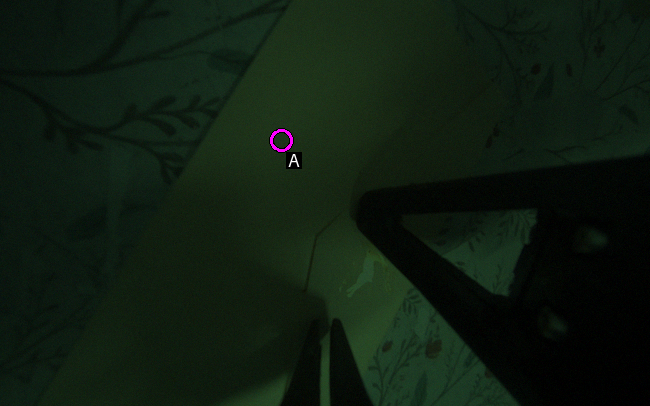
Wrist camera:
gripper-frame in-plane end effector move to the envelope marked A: Left by 0.02 m / up by 0.07 m
